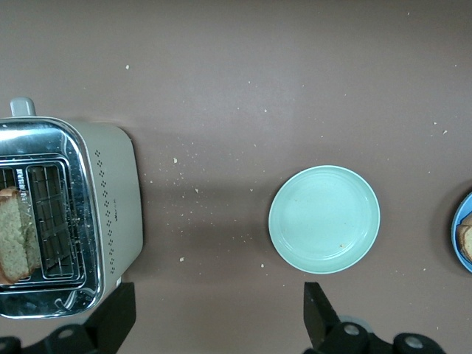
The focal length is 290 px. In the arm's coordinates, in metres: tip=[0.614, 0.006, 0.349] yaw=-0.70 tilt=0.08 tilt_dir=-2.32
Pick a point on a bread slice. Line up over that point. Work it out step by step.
Bread slice: at (15, 235)
Where the gripper would land: (233, 182)
Gap right in the picture ≈ -0.247 m
Gap up in the picture ≈ -0.024 m
Picture right, in the arm's axes = (cos(yaw), sin(yaw)) = (cos(-0.70), sin(-0.70)) = (0.765, -0.644)
Picture up, in the arm's axes = (-sin(yaw), cos(yaw)) = (0.644, 0.765)
Move = gap right × picture right + gap up × picture up = -0.247 × (0.765, -0.644) + (-0.024) × (0.644, 0.765) = (-0.204, 0.141) m
New position = tip + move = (0.614, 0.006) + (-0.204, 0.141) = (0.410, 0.147) m
Length of the move = √((-0.204)² + 0.141²) = 0.248 m
Lined up already (within 0.02 m)? 0.248 ≥ 0.02, so no
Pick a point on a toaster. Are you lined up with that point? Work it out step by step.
Toaster: at (67, 219)
Where the gripper would land: (233, 182)
Gap right in the picture ≈ -0.192 m
Gap up in the picture ≈ -0.008 m
Picture right, in the arm's axes = (cos(yaw), sin(yaw)) = (cos(-0.70), sin(-0.70)) = (0.765, -0.644)
Picture up, in the arm's axes = (-sin(yaw), cos(yaw)) = (0.644, 0.765)
Move = gap right × picture right + gap up × picture up = -0.192 × (0.765, -0.644) + (-0.008) × (0.644, 0.765) = (-0.152, 0.118) m
New position = tip + move = (0.614, 0.006) + (-0.152, 0.118) = (0.462, 0.124) m
Length of the move = √((-0.152)² + 0.118²) = 0.192 m
Lined up (within 0.02 m)? 0.192 ≥ 0.02, so no
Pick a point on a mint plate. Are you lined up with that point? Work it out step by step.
Mint plate: at (324, 219)
Where the gripper would land: (233, 182)
Gap right in the picture ≈ 0.166 m
Gap up in the picture ≈ -0.070 m
Picture right, in the arm's axes = (cos(yaw), sin(yaw)) = (cos(-0.70), sin(-0.70)) = (0.765, -0.644)
Picture up, in the arm's axes = (-sin(yaw), cos(yaw)) = (0.644, 0.765)
Move = gap right × picture right + gap up × picture up = 0.166 × (0.765, -0.644) + (-0.070) × (0.644, 0.765) = (0.082, -0.160) m
New position = tip + move = (0.614, 0.006) + (0.082, -0.160) = (0.696, -0.154) m
Length of the move = √(0.082² + (-0.160)²) = 0.180 m
Lined up (within 0.02 m)? 0.180 ≥ 0.02, so no
